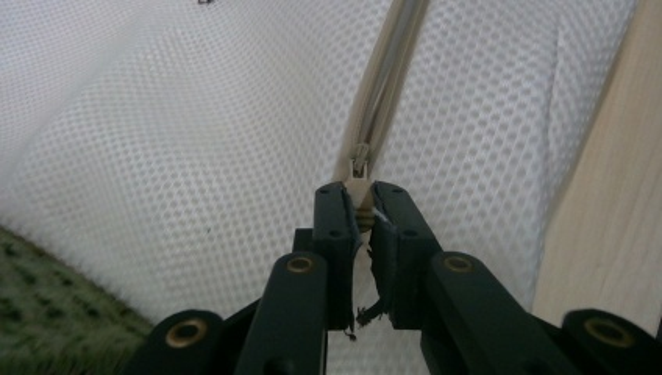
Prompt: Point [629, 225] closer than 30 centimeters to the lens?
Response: Yes.

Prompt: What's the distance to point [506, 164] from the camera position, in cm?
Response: 14.3 centimeters.

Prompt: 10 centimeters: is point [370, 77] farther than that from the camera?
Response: Yes.

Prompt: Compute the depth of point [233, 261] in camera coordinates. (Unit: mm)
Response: 149 millimeters.

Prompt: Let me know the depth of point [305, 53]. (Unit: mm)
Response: 180 millimeters.

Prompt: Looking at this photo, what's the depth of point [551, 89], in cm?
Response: 15.3 centimeters.

